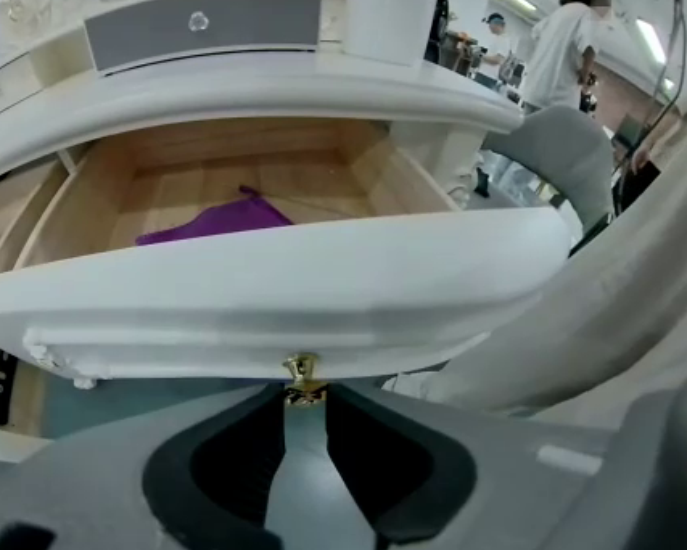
Tell me if point column 378, row 407 is nearer to the camera than 12cm. (Y/N) Answer: Y
Tell me if point column 142, row 201 is nearer to the camera than 48cm. (Y/N) Answer: Y
Tell me if point column 274, row 150 is nearer to the camera than 70cm. (Y/N) Answer: Y
